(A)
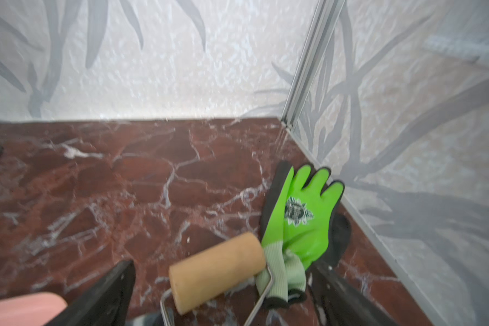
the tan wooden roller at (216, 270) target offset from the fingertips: left 0.4 cm / down 7.8 cm / forward 5.4 cm
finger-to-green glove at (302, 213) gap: 19.8 cm
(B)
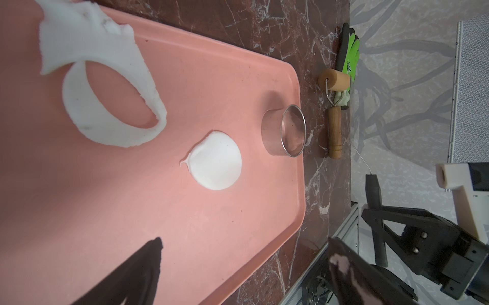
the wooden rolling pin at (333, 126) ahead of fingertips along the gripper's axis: 32.2 cm
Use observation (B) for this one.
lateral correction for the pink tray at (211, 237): left
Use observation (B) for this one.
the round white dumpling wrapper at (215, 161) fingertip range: 10.8 cm
